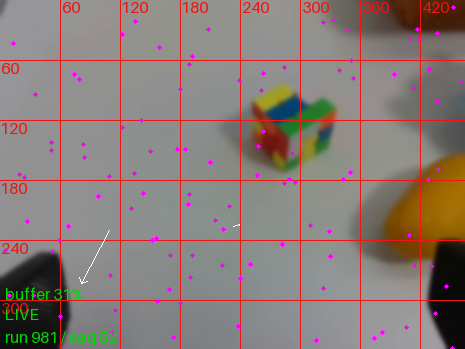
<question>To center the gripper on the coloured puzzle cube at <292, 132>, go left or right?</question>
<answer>Right.</answer>
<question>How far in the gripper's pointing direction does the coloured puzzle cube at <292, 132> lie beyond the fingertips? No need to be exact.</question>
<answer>19 cm.</answer>
